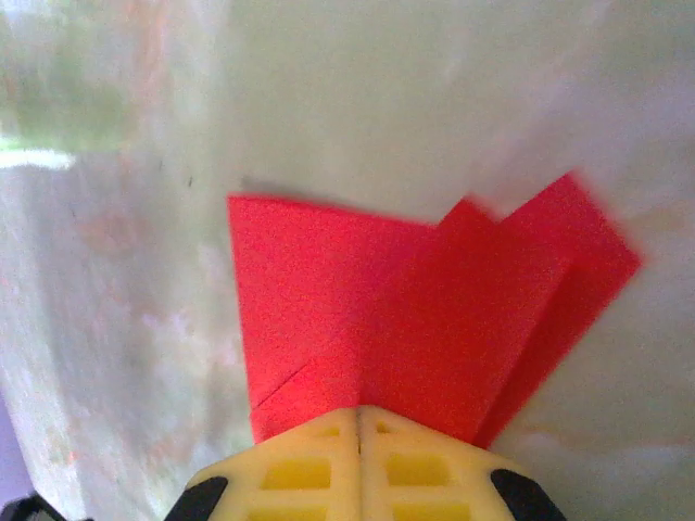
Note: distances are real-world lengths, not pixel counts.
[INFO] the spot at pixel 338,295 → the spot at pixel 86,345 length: 20.4 centimetres
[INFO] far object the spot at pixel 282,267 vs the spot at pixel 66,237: the spot at pixel 66,237
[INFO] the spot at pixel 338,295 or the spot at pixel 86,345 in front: the spot at pixel 338,295
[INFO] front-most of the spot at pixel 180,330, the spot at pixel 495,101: the spot at pixel 495,101
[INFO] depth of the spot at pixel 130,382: 19.5 centimetres
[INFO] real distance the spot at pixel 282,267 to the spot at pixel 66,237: 16.6 centimetres
